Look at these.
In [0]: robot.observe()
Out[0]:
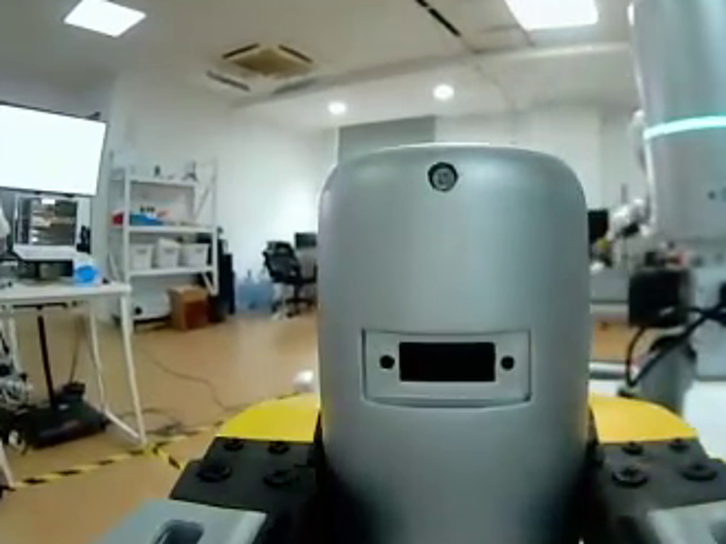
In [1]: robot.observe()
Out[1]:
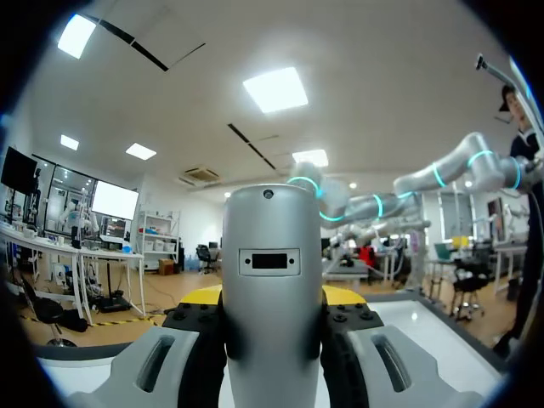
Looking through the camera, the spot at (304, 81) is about 1.61 m away.
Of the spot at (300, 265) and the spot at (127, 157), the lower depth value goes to the spot at (300, 265).
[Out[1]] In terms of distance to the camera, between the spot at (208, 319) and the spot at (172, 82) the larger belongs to the spot at (172, 82).
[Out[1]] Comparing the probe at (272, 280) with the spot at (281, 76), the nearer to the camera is the probe at (272, 280).
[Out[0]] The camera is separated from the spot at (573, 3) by 2.65 m.
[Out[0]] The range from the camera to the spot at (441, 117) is 5.26 m.
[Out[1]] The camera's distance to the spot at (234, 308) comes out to 0.07 m.
